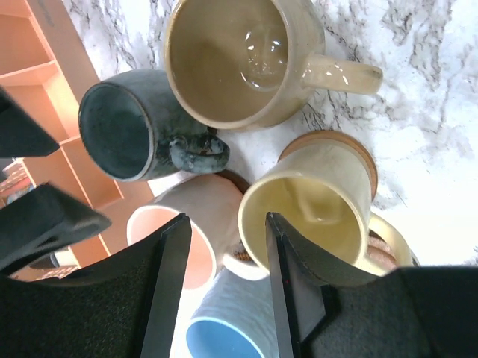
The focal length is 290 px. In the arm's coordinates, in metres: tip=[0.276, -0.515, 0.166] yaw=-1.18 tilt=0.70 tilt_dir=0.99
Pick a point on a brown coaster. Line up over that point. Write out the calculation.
Brown coaster: pixel (304, 141)
Going straight down, the gripper lands at: (257, 194)
Offset right in the picture ≈ 0.006 m
Offset up in the picture ≈ 0.019 m
Picture right, in the arm's axes = (cos(yaw), sin(yaw)) = (cos(-1.18), sin(-1.18)) = (0.381, -0.925)
Picture up, in the arm's axes = (-sin(yaw), cos(yaw)) = (0.925, 0.381)
Move = offset right × picture right + offset up × picture up = 0.006 × (0.381, -0.925) + 0.019 × (0.925, 0.381) = (0.020, 0.002) m
New position = tip + move = (0.276, -0.515) + (0.020, 0.002) = (0.296, -0.513) m
Distance to move = √(0.020² + 0.002²) = 0.02010 m
Lined up already (within 0.02 m)? 0.02010 ≥ 0.02, so no
